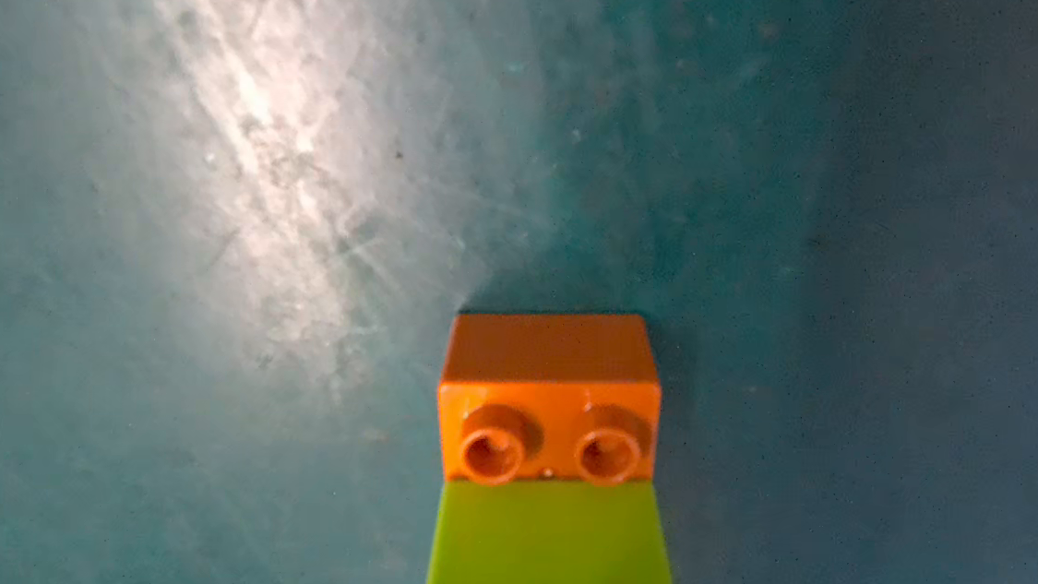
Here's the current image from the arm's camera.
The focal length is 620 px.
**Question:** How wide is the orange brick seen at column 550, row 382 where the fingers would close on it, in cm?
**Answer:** About 3 centimeters.

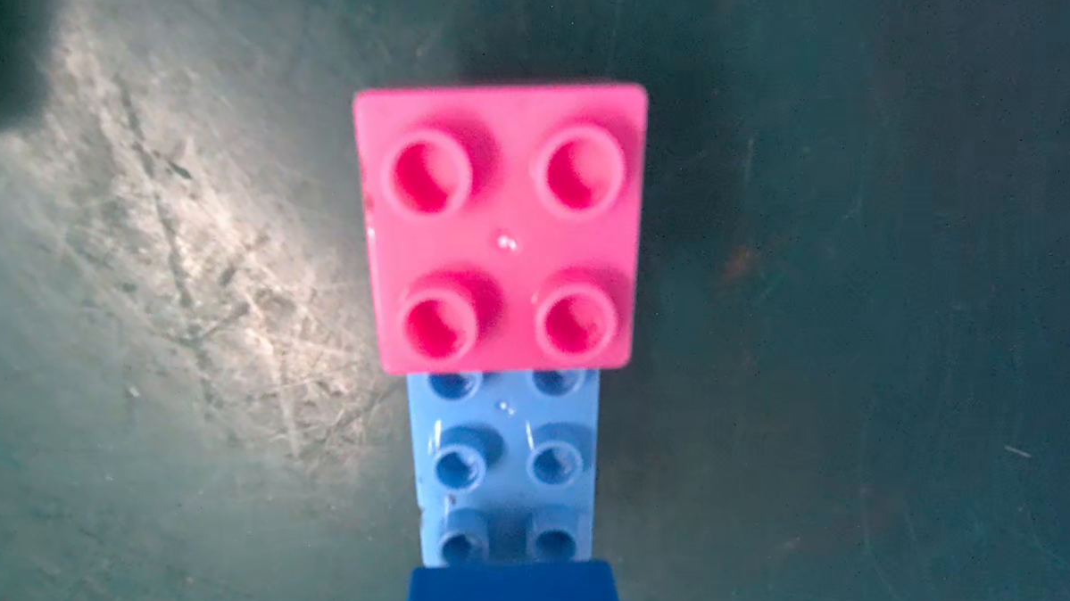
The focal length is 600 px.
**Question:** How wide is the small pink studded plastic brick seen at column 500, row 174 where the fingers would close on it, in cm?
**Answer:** About 3 centimeters.

